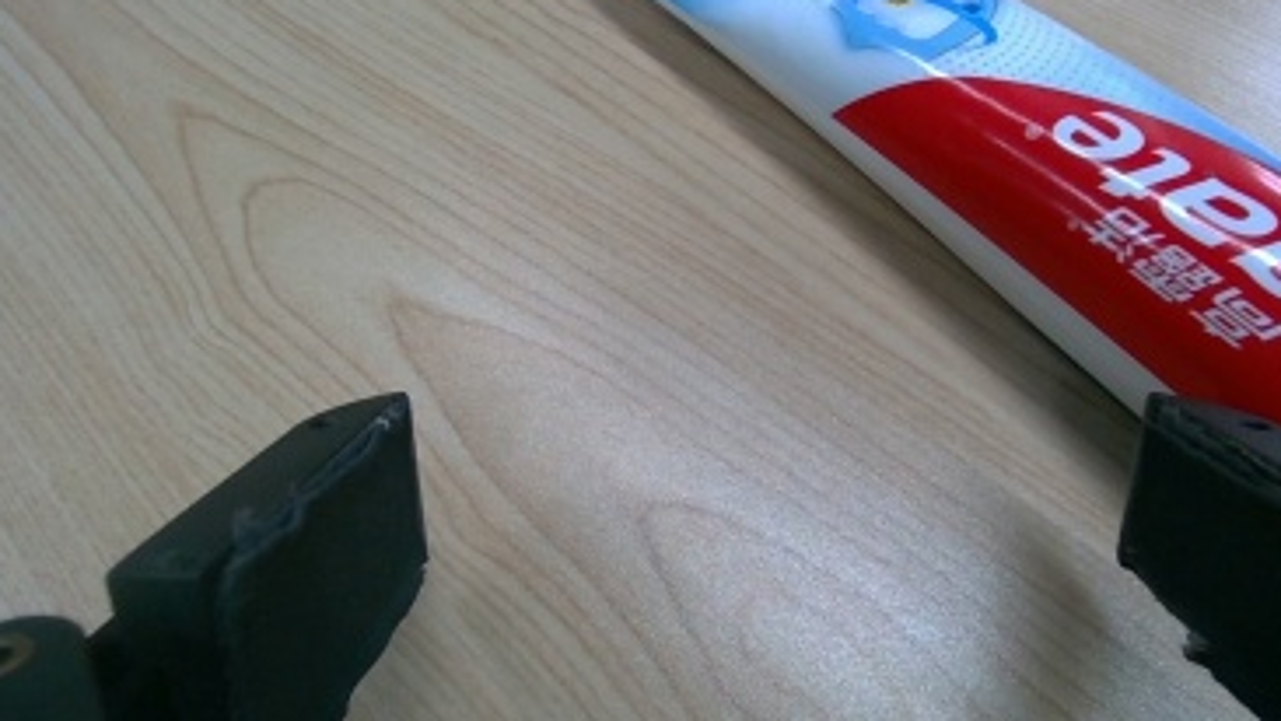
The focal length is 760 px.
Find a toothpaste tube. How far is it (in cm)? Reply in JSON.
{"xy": [1205, 278], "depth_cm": 9.5}
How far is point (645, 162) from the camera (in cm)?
14.7
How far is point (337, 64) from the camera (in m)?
0.161
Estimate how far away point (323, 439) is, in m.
0.074
